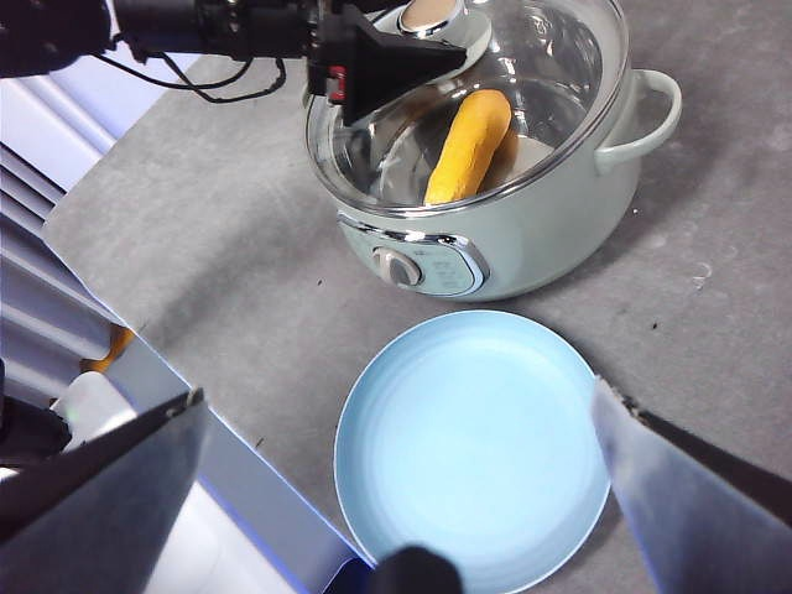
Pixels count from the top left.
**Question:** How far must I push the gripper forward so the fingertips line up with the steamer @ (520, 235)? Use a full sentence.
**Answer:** Projected onto the approach axis, the distance from the fingertips to the steamer @ (520, 235) comes to 24.5 centimetres.

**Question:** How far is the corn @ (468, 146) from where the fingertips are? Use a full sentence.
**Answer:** The distance separating the corn @ (468, 146) from the fingertips is 34.2 centimetres.

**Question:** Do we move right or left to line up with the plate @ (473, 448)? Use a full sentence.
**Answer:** To line up with the plate @ (473, 448), the gripper must shift right.

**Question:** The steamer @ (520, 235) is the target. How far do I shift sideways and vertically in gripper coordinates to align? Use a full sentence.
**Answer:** Aligning the claw with the steamer @ (520, 235) in the gripper's own frame takes 7.7 centimetres right and 2.5 centimetres down.

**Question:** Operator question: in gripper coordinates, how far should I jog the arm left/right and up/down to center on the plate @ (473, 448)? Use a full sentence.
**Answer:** The sideways and vertical offset from the gripper's axis to the plate @ (473, 448) is 4.9 centimetres right and 17.7 centimetres down.

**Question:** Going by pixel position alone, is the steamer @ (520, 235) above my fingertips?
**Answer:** Yes.

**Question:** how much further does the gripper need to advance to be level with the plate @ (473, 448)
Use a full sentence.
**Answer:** Projected onto the approach axis, the distance from the fingertips to the plate @ (473, 448) comes to 22.1 centimetres.

